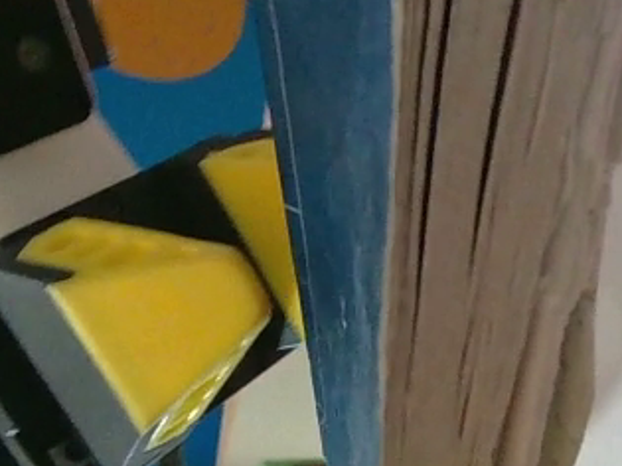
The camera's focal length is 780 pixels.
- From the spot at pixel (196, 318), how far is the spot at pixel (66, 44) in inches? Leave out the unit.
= 3.9
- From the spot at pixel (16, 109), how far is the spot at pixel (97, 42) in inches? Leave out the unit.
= 1.2
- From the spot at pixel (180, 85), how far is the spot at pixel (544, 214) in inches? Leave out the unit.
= 27.0
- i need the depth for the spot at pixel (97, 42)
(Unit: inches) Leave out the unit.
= 8.9
